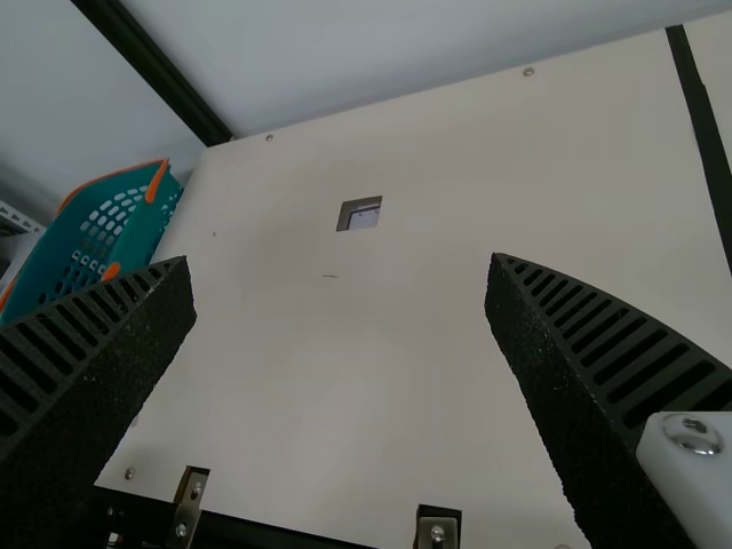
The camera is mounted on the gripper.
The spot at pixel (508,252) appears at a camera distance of 0.48 m.
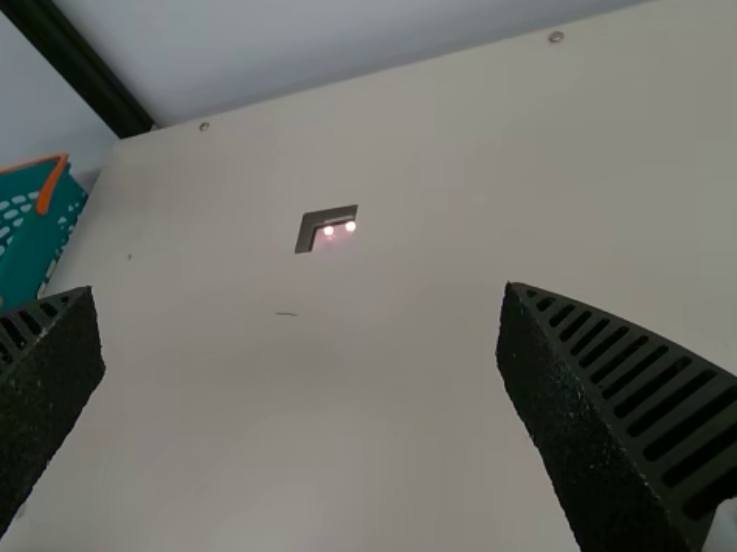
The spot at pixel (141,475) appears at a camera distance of 0.53 m.
